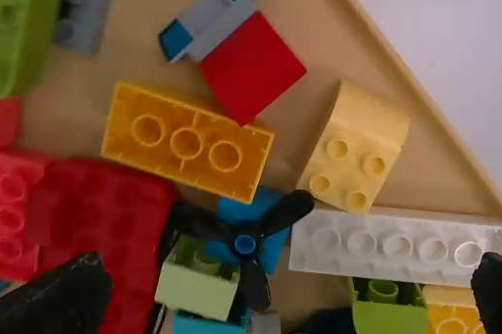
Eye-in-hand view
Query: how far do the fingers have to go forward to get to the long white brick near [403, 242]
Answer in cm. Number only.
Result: 6.2
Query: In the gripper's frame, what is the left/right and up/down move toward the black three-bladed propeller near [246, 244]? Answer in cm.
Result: 1.8 left, 4.1 down
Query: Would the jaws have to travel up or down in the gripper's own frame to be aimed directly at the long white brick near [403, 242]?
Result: down
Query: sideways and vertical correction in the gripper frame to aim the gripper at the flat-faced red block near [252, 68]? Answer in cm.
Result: 1.4 left, 3.2 up
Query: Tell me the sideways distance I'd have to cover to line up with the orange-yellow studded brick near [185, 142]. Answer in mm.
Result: 42 left
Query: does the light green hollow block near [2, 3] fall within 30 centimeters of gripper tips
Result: yes
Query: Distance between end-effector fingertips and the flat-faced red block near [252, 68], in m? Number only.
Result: 0.078
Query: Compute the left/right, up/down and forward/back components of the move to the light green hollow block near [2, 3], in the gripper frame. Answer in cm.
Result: 11.1 left, 5.4 up, 8.4 forward
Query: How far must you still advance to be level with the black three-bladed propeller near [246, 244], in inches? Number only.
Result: 2.2
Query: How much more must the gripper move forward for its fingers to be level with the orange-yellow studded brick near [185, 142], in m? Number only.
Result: 0.068
